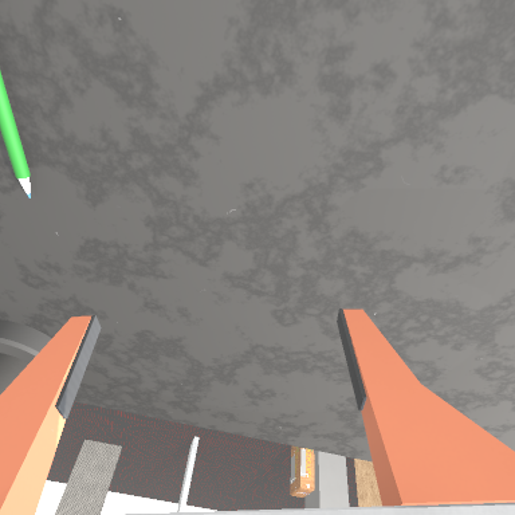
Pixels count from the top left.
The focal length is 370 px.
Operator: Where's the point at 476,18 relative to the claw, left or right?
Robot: Right.
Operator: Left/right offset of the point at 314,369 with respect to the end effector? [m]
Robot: Right 0.067 metres.
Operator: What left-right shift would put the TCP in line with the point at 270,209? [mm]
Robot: Right 22 millimetres.
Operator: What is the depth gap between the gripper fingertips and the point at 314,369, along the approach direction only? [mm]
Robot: ~122 millimetres.
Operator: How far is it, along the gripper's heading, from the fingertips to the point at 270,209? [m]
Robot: ~0.115 metres.
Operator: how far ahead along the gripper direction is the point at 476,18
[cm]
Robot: ~9.9 centimetres.
